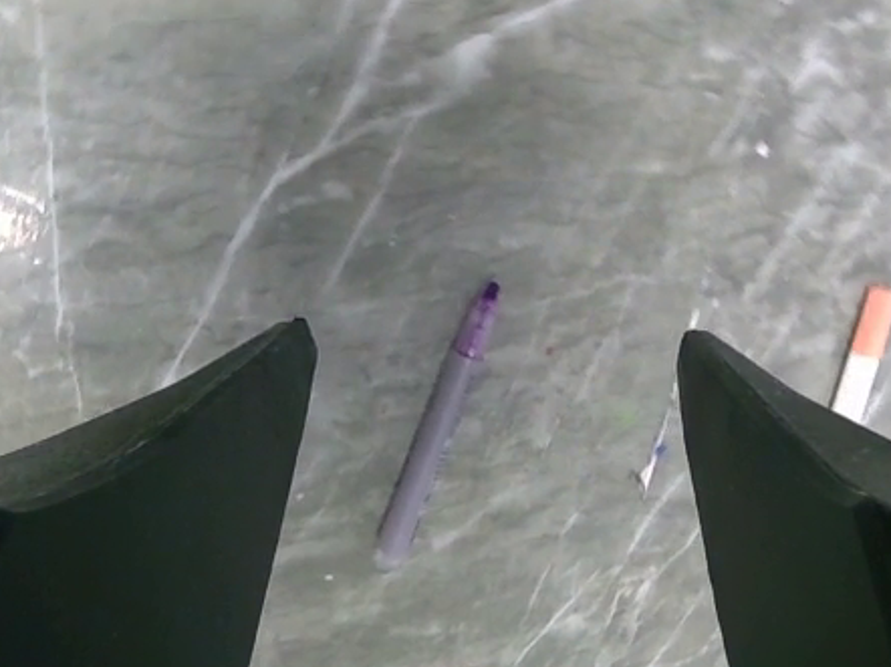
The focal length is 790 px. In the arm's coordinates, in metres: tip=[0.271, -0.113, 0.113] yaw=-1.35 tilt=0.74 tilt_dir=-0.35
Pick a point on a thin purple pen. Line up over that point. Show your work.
Thin purple pen: at (442, 412)
Where the gripper would land: (359, 224)
Offset right in the image ≈ 0.024 m
Offset up in the image ≈ -0.066 m
Image right, in the arm's axes = (cos(yaw), sin(yaw)) = (cos(-1.35), sin(-1.35)) = (0.219, -0.976)
Image up, in the arm's axes = (-sin(yaw), cos(yaw)) = (0.976, 0.219)
Move = offset right · image right + offset up · image up = 0.024 · (0.219, -0.976) + (-0.066) · (0.976, 0.219) = (-0.059, -0.038) m
Goal = tip + move = (0.271, -0.113) + (-0.059, -0.038) = (0.212, -0.151) m
Distance to move = √((-0.059)² + (-0.038)²) = 0.070 m
Lined up before the move (within 0.02 m)? 0.070 ≥ 0.02, so no
